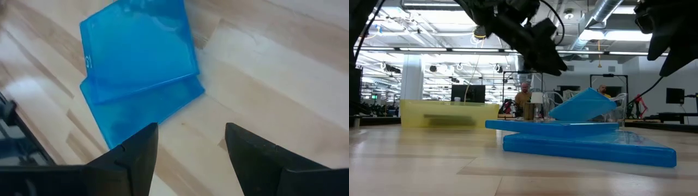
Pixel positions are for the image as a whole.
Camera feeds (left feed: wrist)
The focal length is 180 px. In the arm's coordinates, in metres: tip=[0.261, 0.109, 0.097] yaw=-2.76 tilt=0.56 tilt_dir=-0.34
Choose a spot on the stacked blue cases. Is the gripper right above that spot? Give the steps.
Stacked blue cases: pixel (139, 65)
Spot straight below the gripper: (223, 114)
Gap right in the picture ≈ -0.106 m
Gap up in the picture ≈ 0.062 m
Picture right, in the arm's axes = (cos(yaw), sin(yaw)) = (cos(-2.76), sin(-2.76)) = (-0.928, -0.372)
Picture up, in the arm's axes = (-sin(yaw), cos(yaw)) = (0.372, -0.928)
Move = gap right × picture right + gap up × picture up = -0.106 × (-0.928, -0.372) + 0.062 × (0.372, -0.928) = (0.121, -0.018) m
New position = tip + move = (0.261, 0.109) + (0.121, -0.018) = (0.382, 0.091) m
Length of the move = √(0.121² + (-0.018)²) = 0.122 m
Lined up (within 0.02 m)? 0.122 ≥ 0.02, so no
